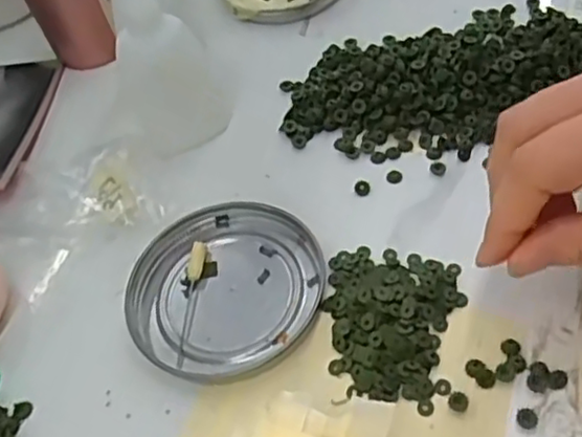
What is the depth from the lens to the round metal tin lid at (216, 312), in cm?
28.3
